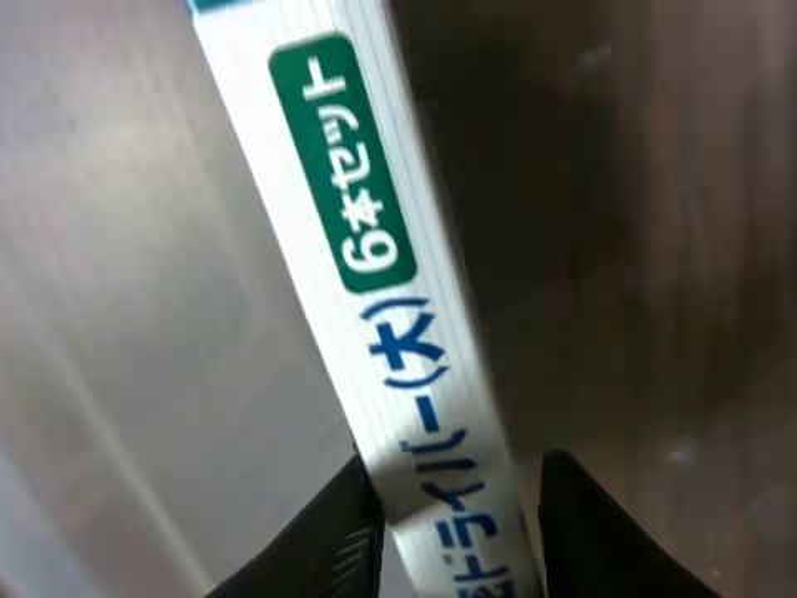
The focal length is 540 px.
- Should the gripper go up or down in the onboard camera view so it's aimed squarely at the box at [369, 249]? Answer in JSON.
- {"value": "up"}
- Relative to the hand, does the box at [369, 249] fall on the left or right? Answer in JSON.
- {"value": "left"}
